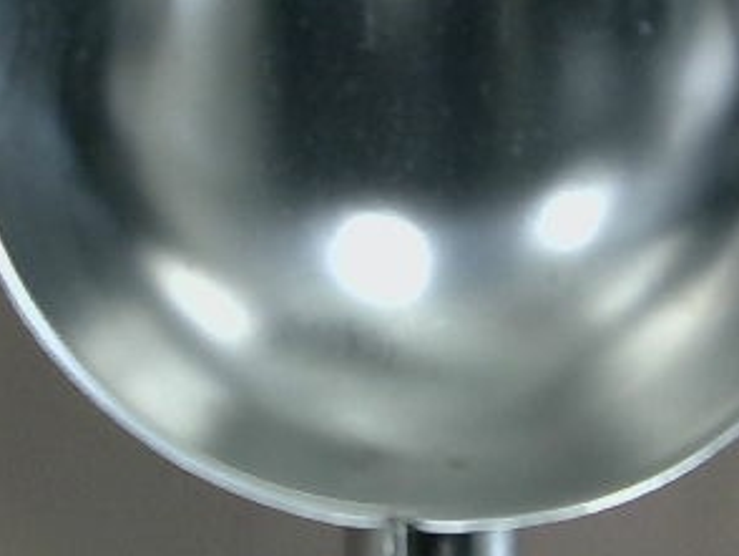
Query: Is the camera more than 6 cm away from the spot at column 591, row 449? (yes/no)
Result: Yes
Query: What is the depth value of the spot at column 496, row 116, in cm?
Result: 14.7 cm
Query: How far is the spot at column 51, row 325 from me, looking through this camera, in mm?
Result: 127 mm
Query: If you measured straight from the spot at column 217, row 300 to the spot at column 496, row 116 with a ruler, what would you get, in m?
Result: 0.042 m
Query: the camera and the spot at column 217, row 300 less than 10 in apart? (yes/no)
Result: Yes
